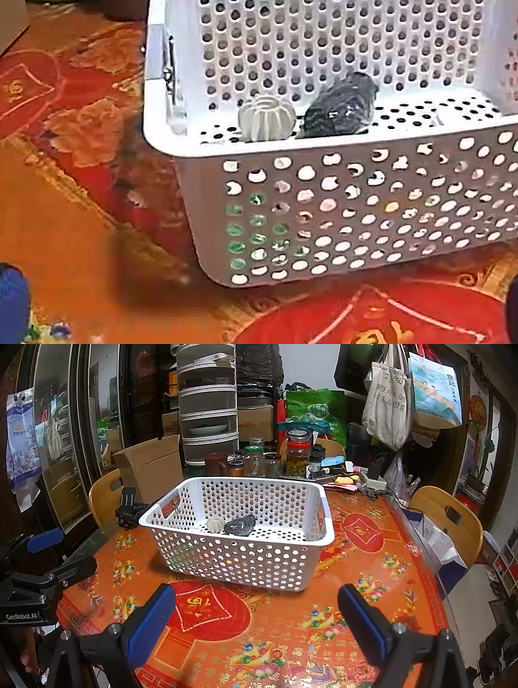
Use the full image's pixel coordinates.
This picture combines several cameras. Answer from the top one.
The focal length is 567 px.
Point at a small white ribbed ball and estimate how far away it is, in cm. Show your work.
Position in the image: (267, 118)
Edges: (237, 117), (296, 117)
Span in the image = 296 - 237 = 59 px
Physical span ≈ 4.4 cm
Depth = focal length × physical span / span in the image = 567 × 4.4 / 59 = 42.3 cm
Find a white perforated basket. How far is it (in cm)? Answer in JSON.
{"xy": [402, 203], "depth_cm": 28.3}
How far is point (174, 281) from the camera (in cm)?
33.8
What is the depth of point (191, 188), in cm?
26.7
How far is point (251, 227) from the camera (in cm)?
28.1
